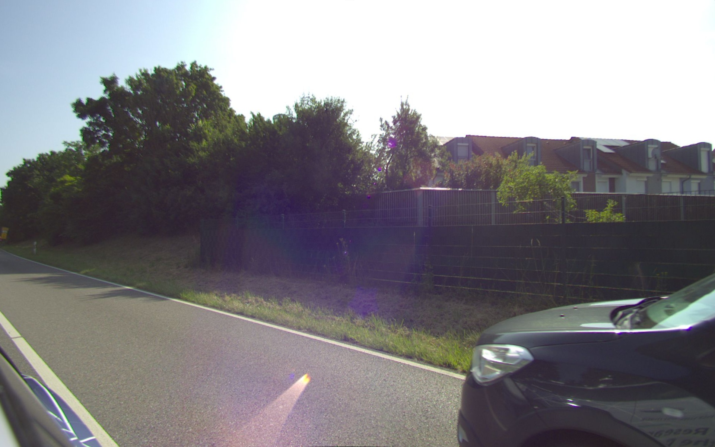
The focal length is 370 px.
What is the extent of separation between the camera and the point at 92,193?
30724 mm

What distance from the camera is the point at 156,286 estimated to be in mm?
10896

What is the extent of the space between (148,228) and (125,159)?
570 cm

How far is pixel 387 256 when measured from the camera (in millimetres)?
8471

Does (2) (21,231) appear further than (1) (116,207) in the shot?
Yes

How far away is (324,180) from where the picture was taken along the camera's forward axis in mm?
17787

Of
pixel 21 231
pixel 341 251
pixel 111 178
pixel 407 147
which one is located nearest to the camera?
pixel 341 251

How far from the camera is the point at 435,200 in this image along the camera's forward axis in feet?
55.9

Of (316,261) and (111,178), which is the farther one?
(111,178)

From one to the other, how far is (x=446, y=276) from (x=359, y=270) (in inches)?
90.5

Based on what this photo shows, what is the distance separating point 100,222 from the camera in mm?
30871

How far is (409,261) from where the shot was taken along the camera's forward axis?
8175mm

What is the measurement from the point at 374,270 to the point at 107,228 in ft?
102

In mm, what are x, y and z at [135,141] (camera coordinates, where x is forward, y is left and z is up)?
(29262, 17028, 6175)

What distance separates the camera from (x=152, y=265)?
15624 mm

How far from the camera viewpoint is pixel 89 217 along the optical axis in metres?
30.8

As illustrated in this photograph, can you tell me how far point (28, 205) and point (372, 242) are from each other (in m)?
62.7

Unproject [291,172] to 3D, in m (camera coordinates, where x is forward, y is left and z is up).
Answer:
(17.12, 2.79, 2.22)

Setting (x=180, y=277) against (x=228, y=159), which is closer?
(x=180, y=277)

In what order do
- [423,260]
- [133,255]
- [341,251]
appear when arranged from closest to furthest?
1. [423,260]
2. [341,251]
3. [133,255]

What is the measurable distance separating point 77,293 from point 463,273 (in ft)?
31.6

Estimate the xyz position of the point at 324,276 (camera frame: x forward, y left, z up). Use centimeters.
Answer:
(961, 70, -137)

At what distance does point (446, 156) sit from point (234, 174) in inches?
464
